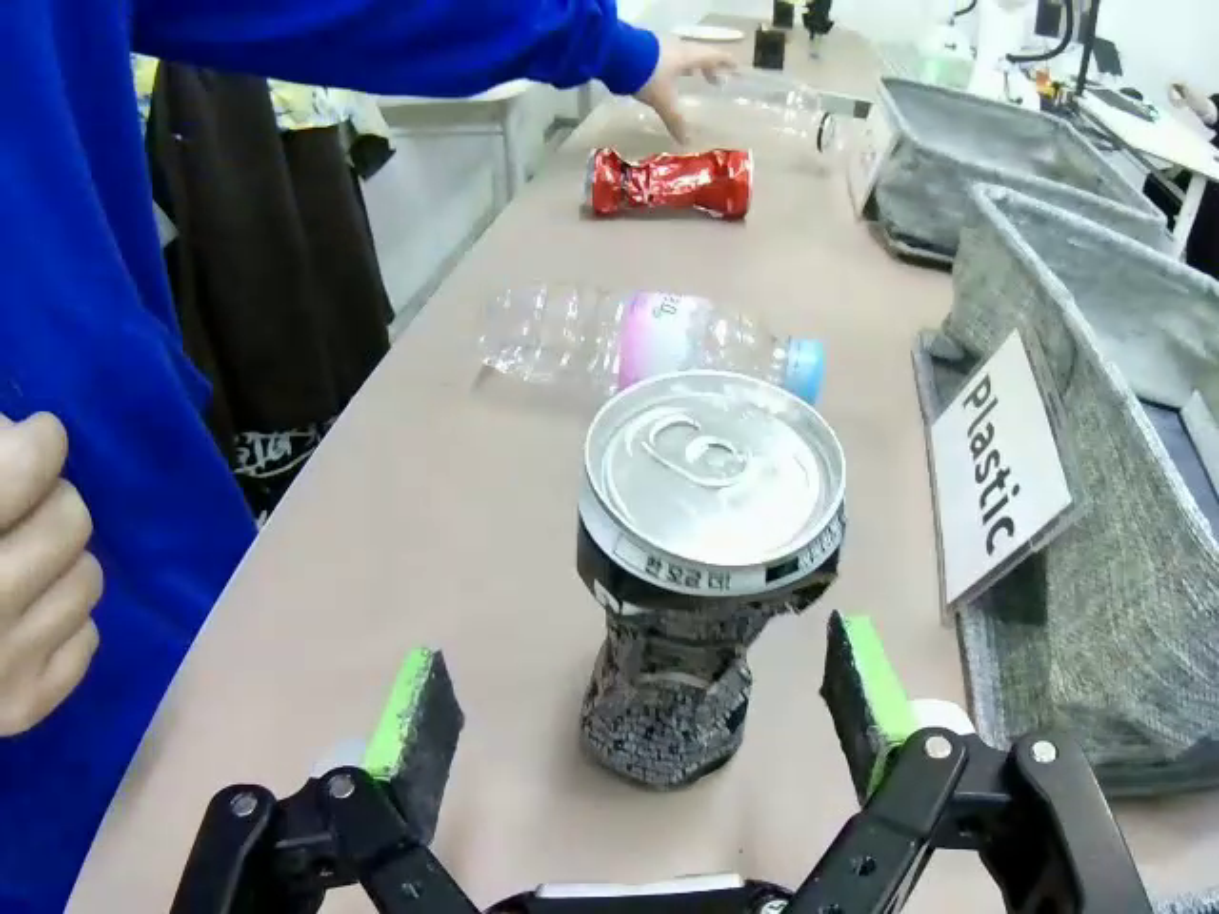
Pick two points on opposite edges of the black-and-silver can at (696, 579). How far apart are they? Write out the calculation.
Actual size ~ 5.1 cm
Endpoints: (583, 579), (833, 579)
Apparent size = 833 - 583 = 250 px
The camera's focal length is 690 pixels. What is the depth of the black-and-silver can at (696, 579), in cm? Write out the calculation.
Distance from the camera = focal length * actual size / apparent size = 690 * 5.1 / 250 = 14.1 cm
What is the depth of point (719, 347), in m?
0.313
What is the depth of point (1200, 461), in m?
0.304
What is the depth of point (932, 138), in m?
0.610
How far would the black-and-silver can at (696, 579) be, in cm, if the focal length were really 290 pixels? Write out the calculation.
Distance from the camera = focal length * actual size / apparent size = 290 * 5.1 / 250 = 5.9 cm
